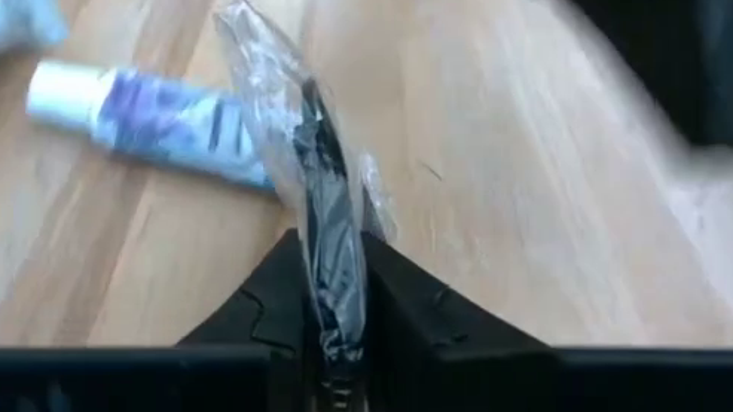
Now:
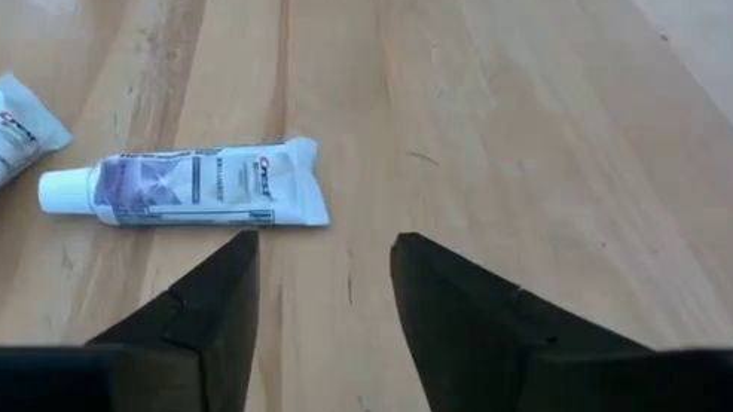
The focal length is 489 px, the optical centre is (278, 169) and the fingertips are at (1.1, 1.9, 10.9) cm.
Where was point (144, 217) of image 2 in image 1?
[148, 150]
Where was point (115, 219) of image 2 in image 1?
[113, 142]
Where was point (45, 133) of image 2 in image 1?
[43, 20]
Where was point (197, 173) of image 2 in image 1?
[217, 120]
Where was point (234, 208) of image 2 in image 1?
[249, 169]
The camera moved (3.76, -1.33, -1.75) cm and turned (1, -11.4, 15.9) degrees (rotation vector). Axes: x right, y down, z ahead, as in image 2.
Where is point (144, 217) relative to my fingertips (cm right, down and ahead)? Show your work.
Match in image 1: (148, 150)
Lens distortion: small
With the camera's turn undone = (148, 150) rotated by (-1, 11.4, -15.9) degrees = (248, 181)
Disparity in x = 248 - 144 = 104 px
Pixels from centre = 248 - 278 = -30 px
Depth = (focal length × move right - pixels from centre × move ahead) / disparity = (489 × 3.76 - (-30) × (-1.75)) / 104 = (1838.64 - 52.5) / 104 = 1786.14 / 104 = 17.2 cm
Right of the camera = (x - centre x) × depth / focal length = (144 - 278) × 17.2 / 489 = -4.7 cm
Down from the camera = (y - centre y) × depth / focal length = (217 - 169) × 17.2 / 489 = 1.7 cm
Offset = (right, down, depth) - fingertips = (-4.7, 1.7, 17.2) - (1.1, 1.9, 10.9) = (-5.8, -0.2, 6.3) cm
Would the fingertips close on that exact spot? no
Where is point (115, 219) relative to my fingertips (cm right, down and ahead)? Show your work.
Match in image 1: (113, 142)
Lens distortion: small
With the camera's turn undone = (113, 142) rotated by (-1, 11.4, -15.9) degrees = (215, 183)
Disparity in x = 215 - 115 = 100 px
Pixels from centre = 215 - 278 = -63 px
Depth = (focal length × move right - pixels from centre × move ahead) / disparity = (489 × 3.76 - (-63) × (-1.75)) / 100 = (1838.64 - 110.25) / 100 = 1728.39 / 100 = 17.3 cm
Right of the camera = (x - centre x) × depth / focal length = (115 - 278) × 17.3 / 489 = -5.8 cm
Down from the camera = (y - centre y) × depth / focal length = (219 - 169) × 17.3 / 489 = 1.8 cm
Offset = (right, down, depth) - fingertips = (-5.8, 1.8, 17.3) - (1.1, 1.9, 10.9) = (-6.9, -0.1, 6.4) cm
Would the fingertips close on that exact spot? no
